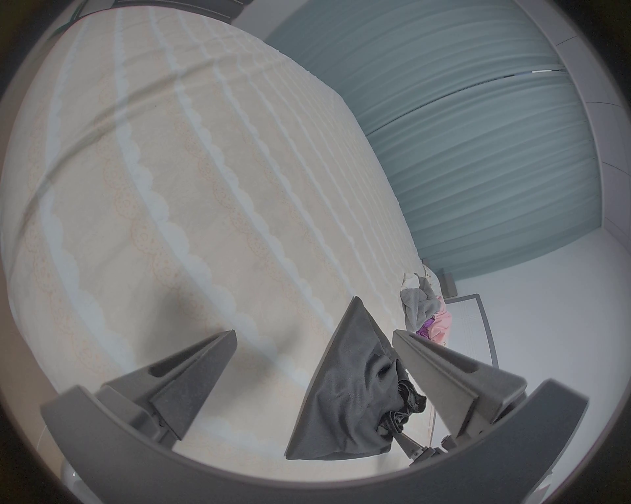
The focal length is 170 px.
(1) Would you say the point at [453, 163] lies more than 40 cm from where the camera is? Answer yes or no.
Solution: Yes.
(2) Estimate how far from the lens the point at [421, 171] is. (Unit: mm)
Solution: It's roughly 1206 mm from the lens.
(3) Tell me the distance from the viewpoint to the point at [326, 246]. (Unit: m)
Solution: Its depth is about 0.248 m.
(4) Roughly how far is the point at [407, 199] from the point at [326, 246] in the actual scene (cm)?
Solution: Around 146.9 cm, point to point.
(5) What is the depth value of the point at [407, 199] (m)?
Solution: Close to 1.378 m.
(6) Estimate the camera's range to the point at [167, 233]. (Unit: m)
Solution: 0.099 m, roughly.
